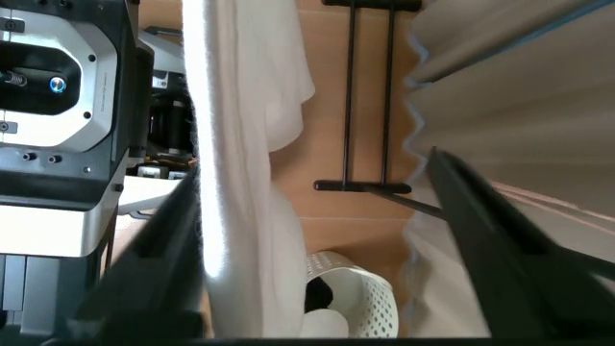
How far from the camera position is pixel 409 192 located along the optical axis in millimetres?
1278

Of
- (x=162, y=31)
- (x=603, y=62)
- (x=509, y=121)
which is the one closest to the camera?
(x=603, y=62)

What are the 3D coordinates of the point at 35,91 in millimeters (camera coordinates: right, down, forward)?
(-313, -95, 354)

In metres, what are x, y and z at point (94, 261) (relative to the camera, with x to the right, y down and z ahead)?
(-0.246, 0.103, 0.357)

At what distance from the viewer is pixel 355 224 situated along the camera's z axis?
1279 millimetres

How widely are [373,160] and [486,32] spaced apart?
0.57 m

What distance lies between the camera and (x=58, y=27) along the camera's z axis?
0.34 meters

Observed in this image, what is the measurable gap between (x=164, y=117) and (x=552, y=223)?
116.1cm

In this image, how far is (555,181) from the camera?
67.2 centimetres

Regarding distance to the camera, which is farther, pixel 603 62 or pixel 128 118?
pixel 603 62

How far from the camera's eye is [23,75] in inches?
13.81

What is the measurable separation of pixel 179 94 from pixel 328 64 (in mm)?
563

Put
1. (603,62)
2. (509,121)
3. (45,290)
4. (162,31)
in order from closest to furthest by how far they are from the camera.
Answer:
(45,290), (603,62), (509,121), (162,31)

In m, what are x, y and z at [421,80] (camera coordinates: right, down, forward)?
(0.463, -0.373, 1.238)

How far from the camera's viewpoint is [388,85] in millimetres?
1235

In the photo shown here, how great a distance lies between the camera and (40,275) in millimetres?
344

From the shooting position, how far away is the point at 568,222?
2.124 ft

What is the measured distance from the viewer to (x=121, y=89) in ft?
1.23

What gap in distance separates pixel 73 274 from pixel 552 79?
91.4 centimetres

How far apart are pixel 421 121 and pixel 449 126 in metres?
0.16

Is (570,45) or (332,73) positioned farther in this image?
(332,73)

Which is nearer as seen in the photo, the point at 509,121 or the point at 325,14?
the point at 509,121

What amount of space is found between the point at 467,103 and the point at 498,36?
8.93 inches
